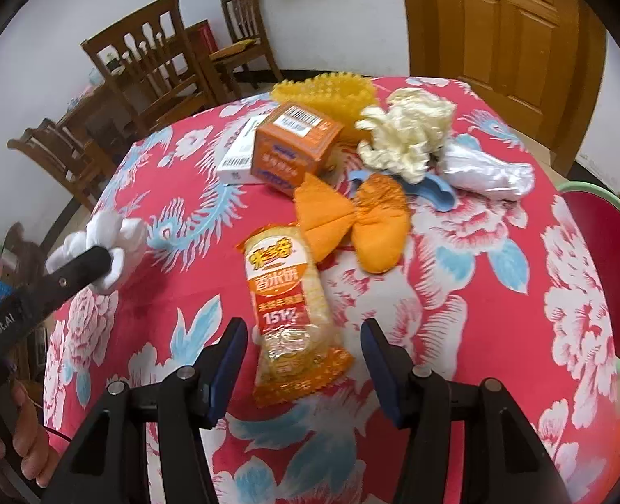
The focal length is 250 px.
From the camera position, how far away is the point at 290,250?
13.6 centimetres

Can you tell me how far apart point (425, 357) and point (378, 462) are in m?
0.060

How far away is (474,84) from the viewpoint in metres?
0.942

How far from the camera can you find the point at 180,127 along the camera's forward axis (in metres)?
0.328

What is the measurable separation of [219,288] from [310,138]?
0.367ft

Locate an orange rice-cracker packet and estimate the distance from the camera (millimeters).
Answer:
[286, 291], 125 millimeters

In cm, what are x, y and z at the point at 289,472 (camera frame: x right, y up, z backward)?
(-1.0, -11.4, -9.3)

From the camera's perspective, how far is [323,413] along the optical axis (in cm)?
10.8

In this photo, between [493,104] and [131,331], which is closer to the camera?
[131,331]

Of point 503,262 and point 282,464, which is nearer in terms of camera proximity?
point 282,464

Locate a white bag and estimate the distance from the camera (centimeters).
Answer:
(487, 176), 13.3 centimeters

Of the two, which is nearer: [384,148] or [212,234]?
[384,148]

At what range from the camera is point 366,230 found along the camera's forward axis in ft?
0.446

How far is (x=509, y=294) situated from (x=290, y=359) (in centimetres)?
13.3

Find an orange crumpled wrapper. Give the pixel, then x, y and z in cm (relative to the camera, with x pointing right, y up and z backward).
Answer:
[360, 221], at (2.8, 1.7, -13.8)

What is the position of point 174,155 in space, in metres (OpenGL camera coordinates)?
(-0.177, 0.129, -0.280)

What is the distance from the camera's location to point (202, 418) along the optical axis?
0.198 feet

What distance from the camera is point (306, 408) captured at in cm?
11.1

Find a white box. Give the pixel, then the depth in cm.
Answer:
(237, 155), 20.3 cm

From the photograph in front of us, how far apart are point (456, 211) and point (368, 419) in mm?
142

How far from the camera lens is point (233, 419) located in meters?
0.113

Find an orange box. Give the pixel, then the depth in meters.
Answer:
[297,147], 0.138 meters
